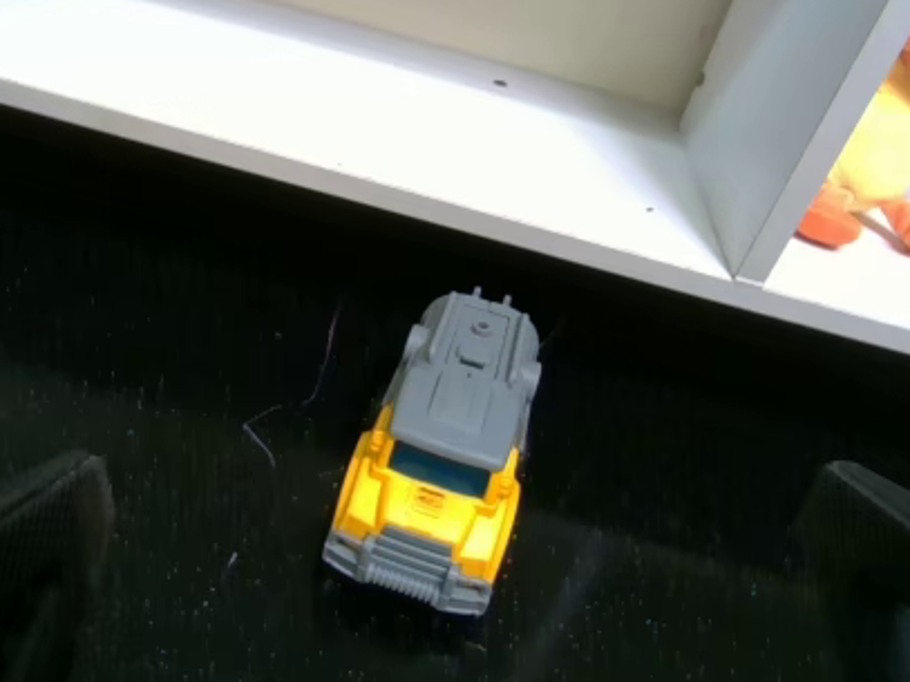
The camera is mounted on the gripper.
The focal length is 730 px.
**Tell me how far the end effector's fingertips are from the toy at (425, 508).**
around 13.2 centimetres

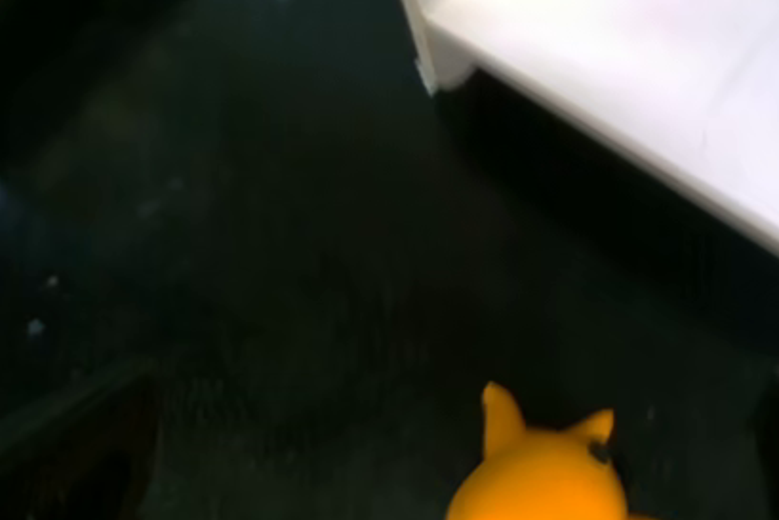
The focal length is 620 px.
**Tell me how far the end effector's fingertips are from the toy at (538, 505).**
around 16.7 centimetres

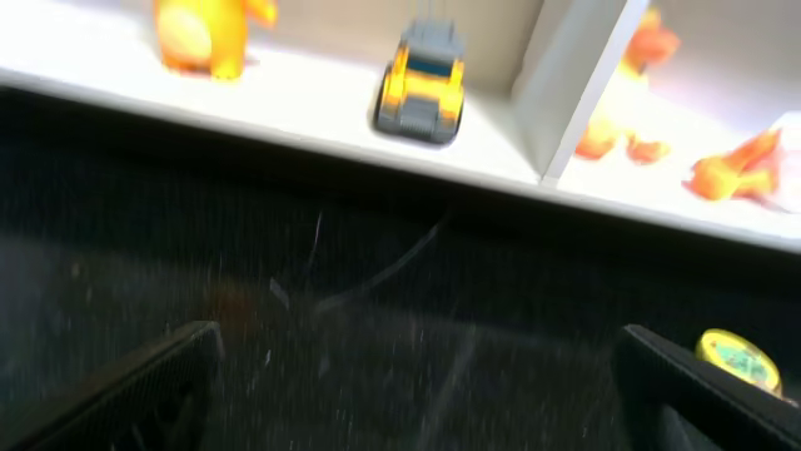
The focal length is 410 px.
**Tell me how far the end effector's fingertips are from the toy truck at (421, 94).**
around 21.6 centimetres

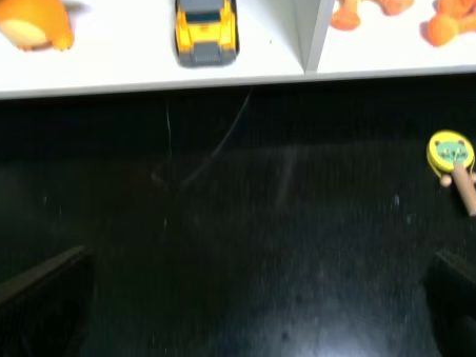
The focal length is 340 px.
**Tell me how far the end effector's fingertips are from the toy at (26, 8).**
around 33.5 centimetres

